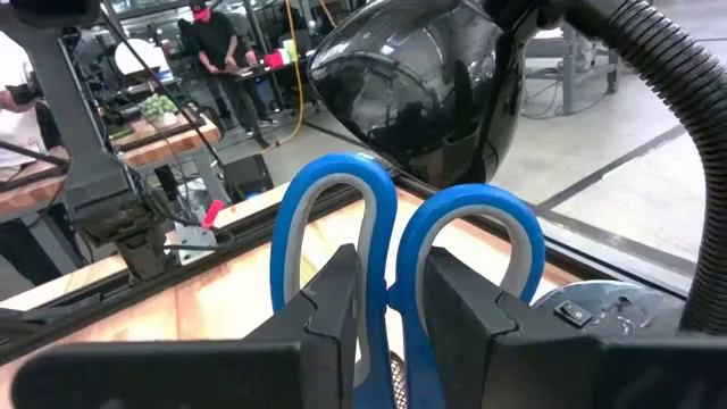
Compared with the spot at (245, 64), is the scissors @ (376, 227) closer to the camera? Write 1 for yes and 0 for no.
1

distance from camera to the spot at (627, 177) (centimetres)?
195.3 cm

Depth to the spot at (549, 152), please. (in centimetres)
241.2 cm

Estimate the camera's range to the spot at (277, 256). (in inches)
4.0 in

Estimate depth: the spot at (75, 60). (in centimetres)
43.1 cm

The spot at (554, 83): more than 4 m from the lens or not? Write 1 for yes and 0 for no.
0

